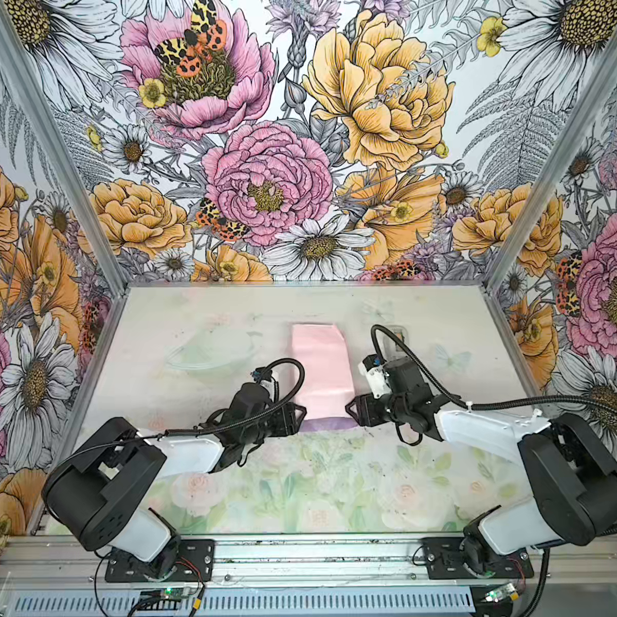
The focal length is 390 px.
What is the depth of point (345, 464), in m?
0.882
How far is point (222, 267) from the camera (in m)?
1.247
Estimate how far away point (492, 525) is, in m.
0.627
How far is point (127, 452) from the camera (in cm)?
50.6
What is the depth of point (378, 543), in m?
0.786
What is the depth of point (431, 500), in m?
0.836
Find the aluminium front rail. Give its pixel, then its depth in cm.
(280, 565), 76.5 cm
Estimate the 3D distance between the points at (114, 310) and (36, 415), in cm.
45.0
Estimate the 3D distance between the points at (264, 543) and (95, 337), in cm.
74.6
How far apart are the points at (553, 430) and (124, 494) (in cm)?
53.4
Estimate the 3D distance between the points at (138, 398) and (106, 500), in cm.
54.2
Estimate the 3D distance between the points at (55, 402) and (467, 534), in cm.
93.2
